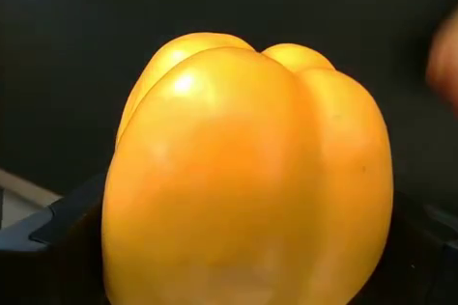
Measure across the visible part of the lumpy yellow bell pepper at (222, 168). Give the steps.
True span ≈ 6.2 cm
Edges: (109, 168), (391, 168)
Apparent span = 391 − 109 = 282 px
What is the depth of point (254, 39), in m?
0.281
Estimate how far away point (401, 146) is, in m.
0.264
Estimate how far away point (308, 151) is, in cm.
6.1
